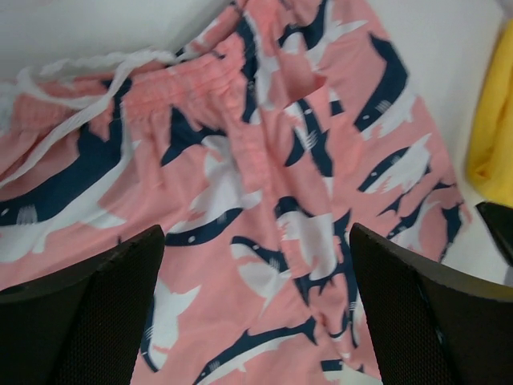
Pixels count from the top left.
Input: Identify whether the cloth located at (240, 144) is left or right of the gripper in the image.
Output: Left, judging by the image.
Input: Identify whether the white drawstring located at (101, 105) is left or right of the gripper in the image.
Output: Left, judging by the image.
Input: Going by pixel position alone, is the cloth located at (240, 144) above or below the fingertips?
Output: The cloth located at (240, 144) appears above the fingertips in the photo.
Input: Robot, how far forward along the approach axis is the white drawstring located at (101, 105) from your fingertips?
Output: Looks like 8.0 cm.
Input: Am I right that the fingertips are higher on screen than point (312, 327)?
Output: Yes.
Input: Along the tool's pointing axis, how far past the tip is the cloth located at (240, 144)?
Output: About 10.0 cm.
